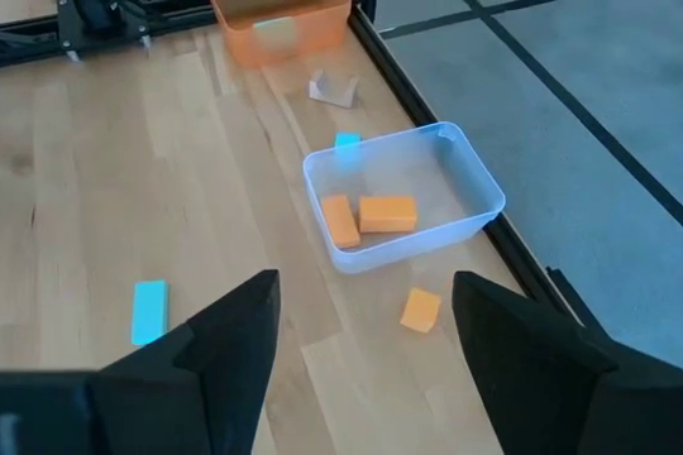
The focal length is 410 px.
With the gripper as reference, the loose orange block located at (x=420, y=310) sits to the right.
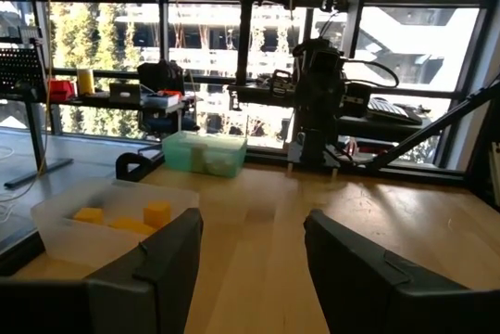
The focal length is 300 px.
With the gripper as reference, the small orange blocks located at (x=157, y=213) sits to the left.
